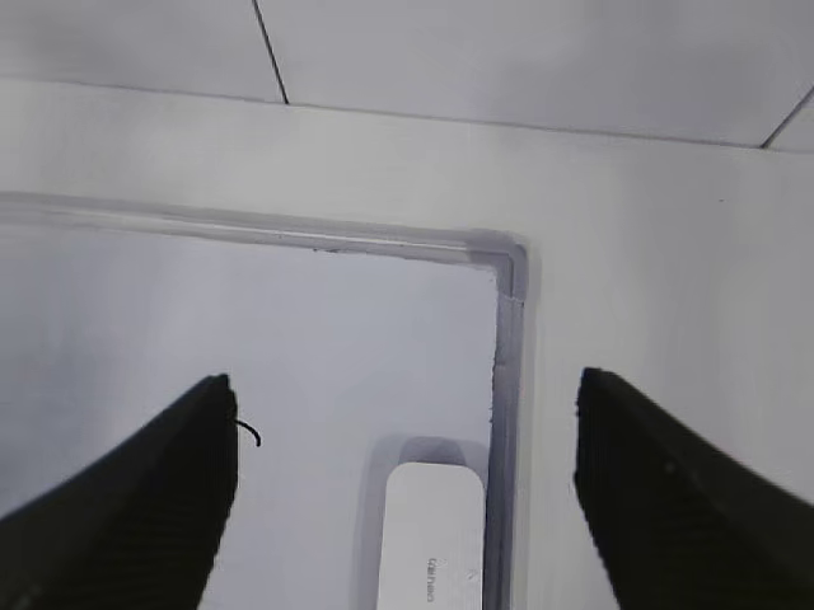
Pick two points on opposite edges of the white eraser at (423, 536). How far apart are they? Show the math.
Actual size ≈ 6.4 cm
Opposite edges: (382, 535), (483, 539)
Apparent size = sqrt((483 - 382)^2 + (539 - 535)^2) = 101 px
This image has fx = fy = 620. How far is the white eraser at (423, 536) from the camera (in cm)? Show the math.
Depth = focal length * actual size / apparent size = 620 * 6.4 / 101 = 39.3 cm
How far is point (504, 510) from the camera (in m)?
0.41
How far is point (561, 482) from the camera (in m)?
0.42
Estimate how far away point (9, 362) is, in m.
0.45
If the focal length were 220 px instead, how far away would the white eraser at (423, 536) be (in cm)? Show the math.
Depth = focal length * actual size / apparent size = 220 * 6.4 / 101 = 13.9 cm
